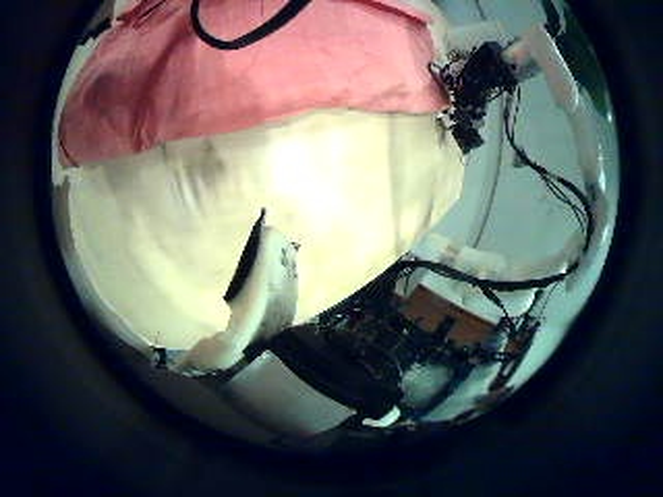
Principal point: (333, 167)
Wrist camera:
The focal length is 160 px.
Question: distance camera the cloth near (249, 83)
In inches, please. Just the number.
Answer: 3.8

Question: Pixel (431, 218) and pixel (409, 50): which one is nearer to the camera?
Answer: pixel (409, 50)

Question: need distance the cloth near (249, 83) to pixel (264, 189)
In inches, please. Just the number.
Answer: 3.8

